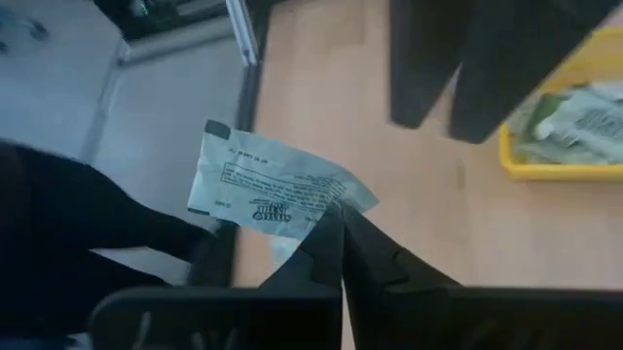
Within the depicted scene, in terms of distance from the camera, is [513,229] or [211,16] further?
[211,16]

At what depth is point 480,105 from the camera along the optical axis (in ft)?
0.285

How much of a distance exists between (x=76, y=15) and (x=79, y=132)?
1.143 metres

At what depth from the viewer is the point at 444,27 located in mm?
100

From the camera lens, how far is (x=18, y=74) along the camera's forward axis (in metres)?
2.305

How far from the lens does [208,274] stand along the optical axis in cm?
33.2

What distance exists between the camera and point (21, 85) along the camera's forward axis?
2236 millimetres

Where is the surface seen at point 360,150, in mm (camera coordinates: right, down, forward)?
(53, -26, 336)

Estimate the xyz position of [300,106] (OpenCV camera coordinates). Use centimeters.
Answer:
(-1.3, -8.3, 38.7)

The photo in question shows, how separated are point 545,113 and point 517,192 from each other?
0.228ft

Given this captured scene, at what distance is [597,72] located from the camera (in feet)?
0.847

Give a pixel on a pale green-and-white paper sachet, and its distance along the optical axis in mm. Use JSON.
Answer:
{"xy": [268, 185], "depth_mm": 115}

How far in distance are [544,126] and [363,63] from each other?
199 millimetres

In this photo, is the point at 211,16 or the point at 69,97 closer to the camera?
the point at 211,16

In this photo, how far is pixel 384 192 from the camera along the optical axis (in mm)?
311

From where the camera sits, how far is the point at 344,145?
0.346m

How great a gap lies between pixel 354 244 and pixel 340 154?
0.268 meters

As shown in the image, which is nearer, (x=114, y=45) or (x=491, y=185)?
(x=491, y=185)
